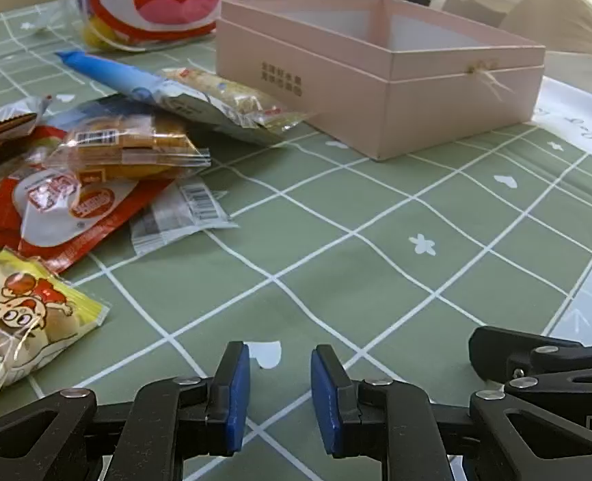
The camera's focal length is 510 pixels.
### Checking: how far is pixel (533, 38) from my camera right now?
70.0 cm

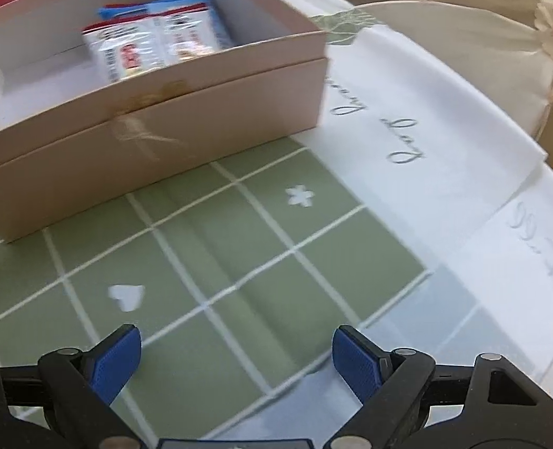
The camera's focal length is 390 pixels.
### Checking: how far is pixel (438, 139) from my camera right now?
24.1 cm

